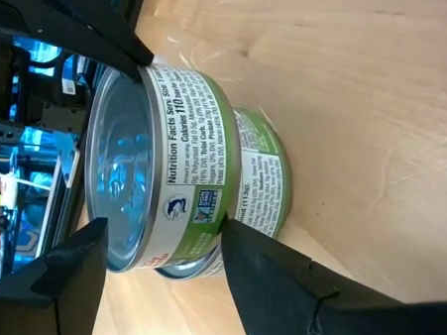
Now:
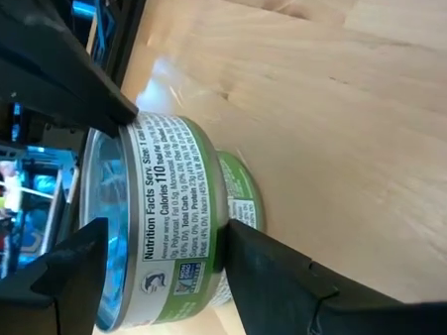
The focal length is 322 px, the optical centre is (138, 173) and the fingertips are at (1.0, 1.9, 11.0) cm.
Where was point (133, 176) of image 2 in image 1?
[155, 108]
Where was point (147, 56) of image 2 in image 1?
[154, 26]
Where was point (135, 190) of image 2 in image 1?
[157, 119]
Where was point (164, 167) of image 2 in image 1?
[182, 101]
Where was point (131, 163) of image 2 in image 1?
[152, 95]
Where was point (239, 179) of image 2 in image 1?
[263, 134]
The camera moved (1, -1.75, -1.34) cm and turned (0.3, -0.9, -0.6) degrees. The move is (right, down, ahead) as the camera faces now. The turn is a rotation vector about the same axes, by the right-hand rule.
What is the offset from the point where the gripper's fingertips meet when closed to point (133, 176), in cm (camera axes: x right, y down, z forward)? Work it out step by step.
Same point in image 1: (155, 108)
Lens distortion: small
Corrected for the turn = (155, 108) rotated by (-0.3, 0.9, 0.6) degrees = (161, 110)
Parallax in y = 110 − 176 = -66 px
Pixels from centre = 110 − 173 = -63 px
Depth = (focal length × move down − pixels from centre × move ahead) ÷ parallax = (322 × (-1.75) − (-63) × (-1.34)) ÷ (-66) = (-563.5 − 84.42) ÷ (-66) = -647.92 ÷ (-66) = 9.8 cm
Right of the camera = (x − centre x) × depth ÷ focal length = (133 − 138) × 9.8 ÷ 322 = -0.2 cm
Down from the camera = (y − centre y) × depth ÷ focal length = (176 − 173) × 9.8 ÷ 322 = 0.1 cm
From the fingertips = (right, down, depth) − fingertips = (-0.2, 0.1, 9.8) − (1.0, 1.9, 11.0) = (-1.2, -1.8, -1.2) cm
Would closing now pinch that exact spot? no
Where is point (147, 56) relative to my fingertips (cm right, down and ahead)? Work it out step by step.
Same point in image 1: (154, 26)
Lens distortion: small
Corrected for the turn = (154, 26) rotated by (-0.3, 0.9, 0.6) degrees = (161, 28)
Parallax in y = 28 − 56 = -28 px
Pixels from centre = 28 − 173 = -145 px
Depth = (focal length × move down − pixels from centre × move ahead) ÷ parallax = (322 × (-1.75) − (-145) × (-1.34)) ÷ (-28) = (-563.5 − 194.3) ÷ (-28) = -757.8 ÷ (-28) = 27.1 cm
Right of the camera = (x − centre x) × depth ÷ focal length = (147 − 138) × 27.1 ÷ 322 = 0.8 cm
Down from the camera = (y − centre y) × depth ÷ focal length = (56 − 173) × 27.1 ÷ 322 = -9.8 cm
From the fingertips = (right, down, depth) − fingertips = (0.8, -9.8, 27.1) − (1.0, 1.9, 11.0) = (-0.2, -11.7, 16.1) cm
Would closing now pinch that exact spot? no
